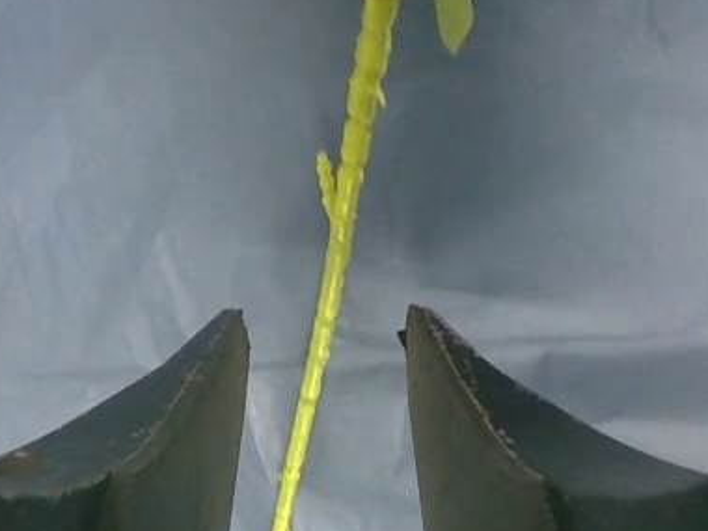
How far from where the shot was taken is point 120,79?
16.3 centimetres

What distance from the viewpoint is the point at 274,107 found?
156 millimetres

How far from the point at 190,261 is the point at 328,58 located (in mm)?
65

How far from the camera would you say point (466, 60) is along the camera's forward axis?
140 mm

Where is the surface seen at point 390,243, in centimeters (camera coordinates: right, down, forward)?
(0.8, -0.5, 16.4)

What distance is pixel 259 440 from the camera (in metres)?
0.205

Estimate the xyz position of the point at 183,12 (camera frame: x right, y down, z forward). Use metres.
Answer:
(-0.036, -0.054, 0.151)

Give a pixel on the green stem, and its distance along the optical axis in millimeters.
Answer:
(338,237), 164 millimeters

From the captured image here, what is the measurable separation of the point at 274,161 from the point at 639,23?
3.10 inches

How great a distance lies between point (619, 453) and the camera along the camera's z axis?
0.255 feet

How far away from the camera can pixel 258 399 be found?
0.197m

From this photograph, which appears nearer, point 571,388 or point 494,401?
point 494,401

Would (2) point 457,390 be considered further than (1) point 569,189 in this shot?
No

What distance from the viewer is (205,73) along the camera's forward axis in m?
0.156

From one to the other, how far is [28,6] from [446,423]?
133 mm

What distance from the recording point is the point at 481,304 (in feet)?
0.540

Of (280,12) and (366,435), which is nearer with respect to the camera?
(280,12)

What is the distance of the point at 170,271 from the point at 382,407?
0.211ft
